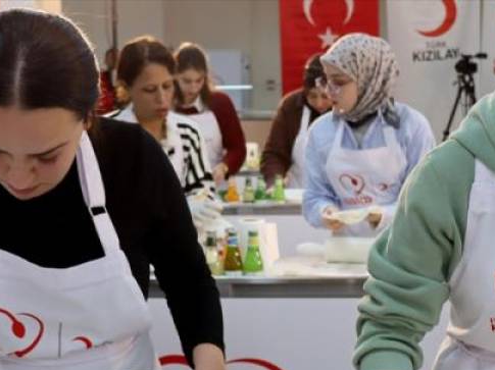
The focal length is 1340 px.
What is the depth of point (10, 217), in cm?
188.9
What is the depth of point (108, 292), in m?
1.94
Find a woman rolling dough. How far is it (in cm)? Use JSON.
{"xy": [361, 141], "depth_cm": 389.7}
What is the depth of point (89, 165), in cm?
190.5
